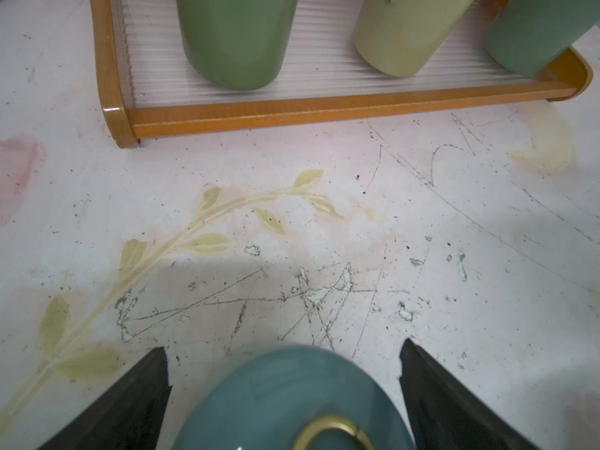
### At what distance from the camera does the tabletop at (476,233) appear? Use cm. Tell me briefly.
Looking through the camera, the tabletop at (476,233) is about 22.3cm away.

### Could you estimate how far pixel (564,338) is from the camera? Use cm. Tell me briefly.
From where the picture was taken, pixel (564,338) is about 20.9cm away.

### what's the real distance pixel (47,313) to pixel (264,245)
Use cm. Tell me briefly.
Pixel (264,245) lies at a distance from pixel (47,313) of about 11.8cm.

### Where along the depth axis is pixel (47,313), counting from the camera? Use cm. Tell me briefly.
The z-distance from the camera to pixel (47,313) is 12.3cm.

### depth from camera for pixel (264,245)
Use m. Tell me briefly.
The z-distance from the camera to pixel (264,245) is 0.167m.

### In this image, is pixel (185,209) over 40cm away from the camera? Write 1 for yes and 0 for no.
0

